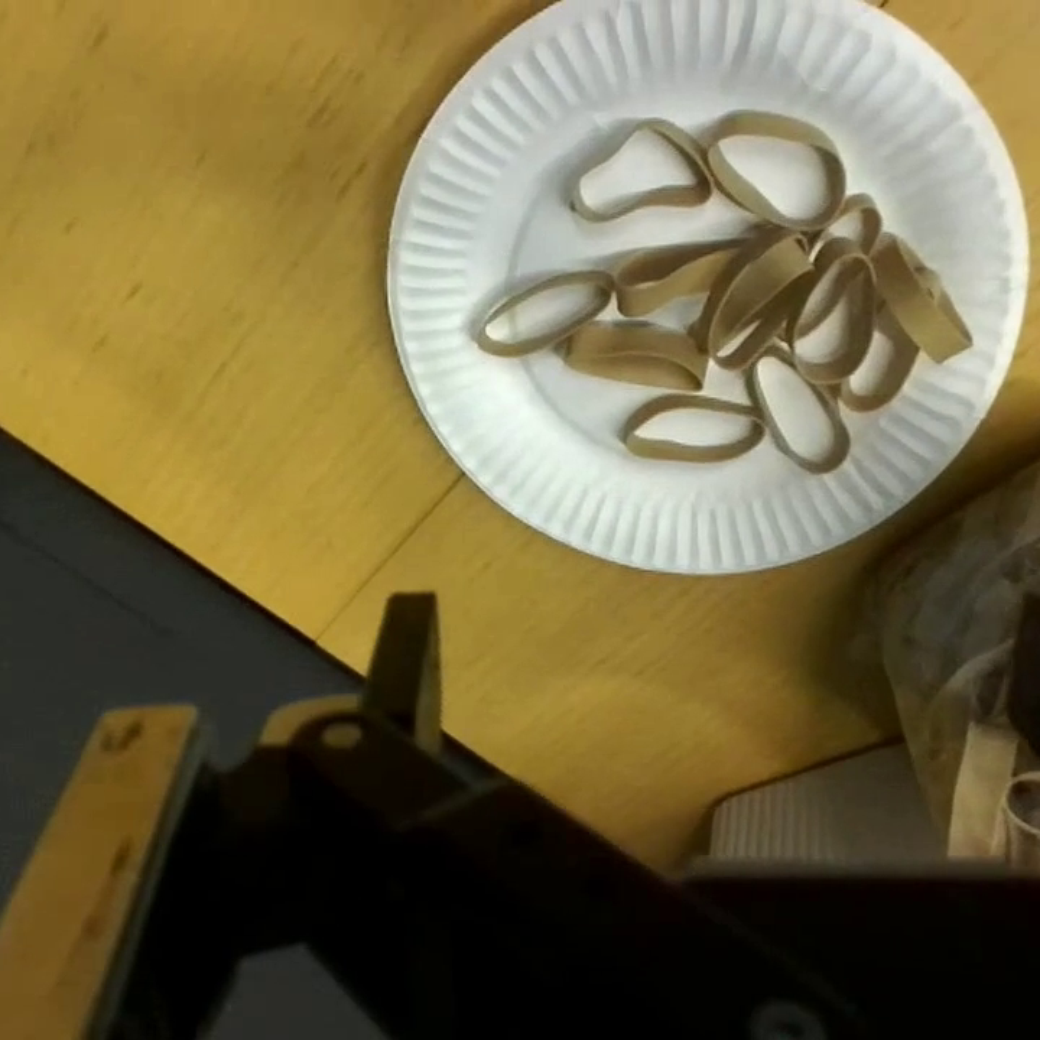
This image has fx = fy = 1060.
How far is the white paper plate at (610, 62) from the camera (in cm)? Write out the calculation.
Physical size ≈ 22.8 cm
Edge pixels: (389, 286), (1026, 286)
Size in the image = 1026 - 389 = 637 px
Depth = focal length × physical size / size in the image = 1060 × 22.8 / 637 = 37.9 cm
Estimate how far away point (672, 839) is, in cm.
55.2
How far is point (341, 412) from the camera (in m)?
0.452
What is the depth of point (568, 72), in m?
0.355
